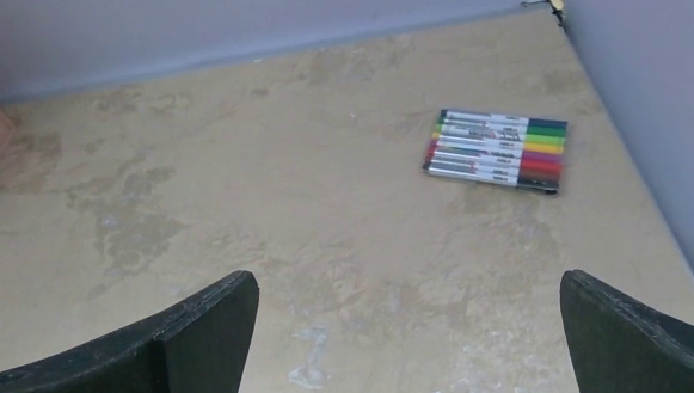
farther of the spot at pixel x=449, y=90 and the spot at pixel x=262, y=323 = spot at pixel x=449, y=90
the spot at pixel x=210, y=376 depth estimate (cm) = 11.8
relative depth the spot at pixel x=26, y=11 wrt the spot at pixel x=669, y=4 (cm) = 27.0
